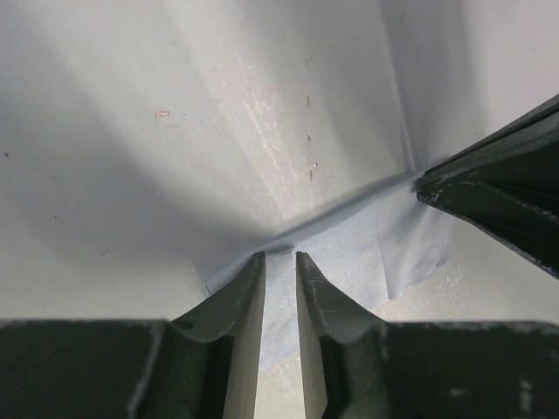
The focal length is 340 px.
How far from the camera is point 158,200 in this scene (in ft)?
0.418

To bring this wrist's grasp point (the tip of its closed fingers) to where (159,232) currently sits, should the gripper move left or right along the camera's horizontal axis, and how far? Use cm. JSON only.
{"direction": "left", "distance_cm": 4.6}

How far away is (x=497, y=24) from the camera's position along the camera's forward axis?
16.5cm

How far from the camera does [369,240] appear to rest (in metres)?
0.175

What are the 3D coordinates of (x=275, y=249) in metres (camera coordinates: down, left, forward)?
(0.017, 0.003, 0.155)

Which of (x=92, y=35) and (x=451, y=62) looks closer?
(x=92, y=35)

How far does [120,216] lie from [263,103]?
0.068 meters

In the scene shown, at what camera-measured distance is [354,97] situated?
0.478 ft

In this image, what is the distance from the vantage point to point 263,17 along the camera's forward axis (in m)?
0.121

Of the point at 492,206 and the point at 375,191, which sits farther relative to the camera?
the point at 375,191

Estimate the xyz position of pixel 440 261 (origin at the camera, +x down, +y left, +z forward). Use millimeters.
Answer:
(30, -95, 205)

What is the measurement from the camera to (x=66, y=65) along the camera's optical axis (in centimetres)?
10.3

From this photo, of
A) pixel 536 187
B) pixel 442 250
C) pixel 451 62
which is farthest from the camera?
pixel 442 250

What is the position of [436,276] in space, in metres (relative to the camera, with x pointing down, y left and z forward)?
(0.039, -0.095, 0.209)

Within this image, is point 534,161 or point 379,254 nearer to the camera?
point 534,161

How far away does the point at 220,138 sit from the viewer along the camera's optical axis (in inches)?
5.08

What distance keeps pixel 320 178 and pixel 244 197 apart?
3.6 cm

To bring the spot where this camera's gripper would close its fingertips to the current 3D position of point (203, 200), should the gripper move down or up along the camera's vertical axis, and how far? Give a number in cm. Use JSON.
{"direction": "up", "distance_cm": 2.2}

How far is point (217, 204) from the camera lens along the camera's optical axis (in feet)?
0.450

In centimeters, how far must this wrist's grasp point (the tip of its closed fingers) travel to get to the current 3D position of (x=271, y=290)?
2.2

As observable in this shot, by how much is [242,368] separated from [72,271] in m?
0.090

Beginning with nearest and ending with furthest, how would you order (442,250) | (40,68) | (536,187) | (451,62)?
(40,68) → (536,187) → (451,62) → (442,250)

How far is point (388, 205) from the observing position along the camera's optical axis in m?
0.173

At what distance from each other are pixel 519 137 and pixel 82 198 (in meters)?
0.154

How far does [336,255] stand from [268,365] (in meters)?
0.068

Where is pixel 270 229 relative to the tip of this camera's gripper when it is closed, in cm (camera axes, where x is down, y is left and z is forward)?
(-1.0, 0.4, 0.1)

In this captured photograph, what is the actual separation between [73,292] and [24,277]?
0.65 inches
